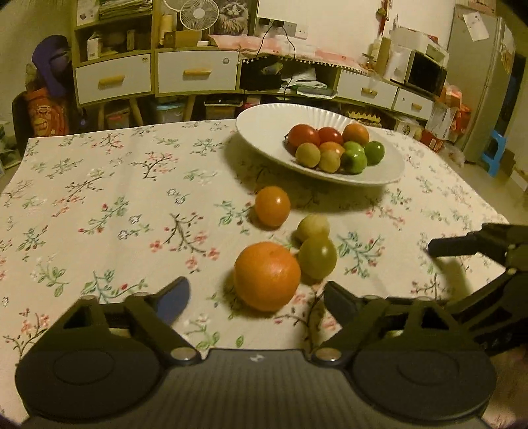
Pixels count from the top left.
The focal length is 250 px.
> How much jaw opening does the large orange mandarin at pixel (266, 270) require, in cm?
around 3.9 cm
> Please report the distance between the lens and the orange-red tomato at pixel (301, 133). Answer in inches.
around 10.7 in
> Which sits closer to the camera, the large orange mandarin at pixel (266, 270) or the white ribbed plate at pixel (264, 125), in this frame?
the large orange mandarin
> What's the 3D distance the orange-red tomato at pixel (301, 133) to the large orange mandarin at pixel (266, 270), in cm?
around 19.6 cm
